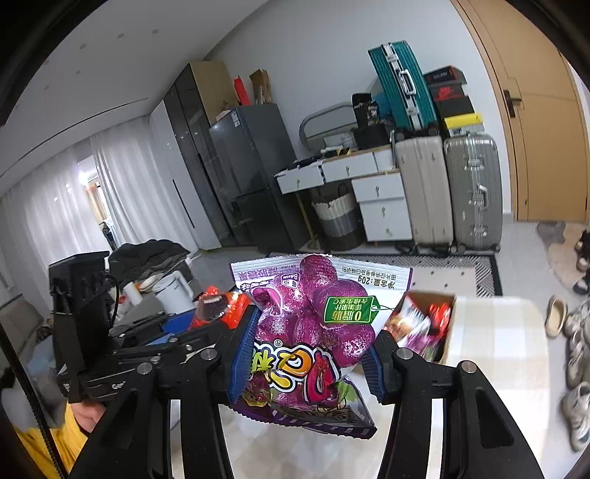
Is there a cardboard box in this image? (yes/no)
Answer: yes
What's the camera's distance to the purple candy bag @ (313, 332)? Answer in centimetres.
Answer: 11 centimeters
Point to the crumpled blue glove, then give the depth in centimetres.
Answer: I can't spot any crumpled blue glove.
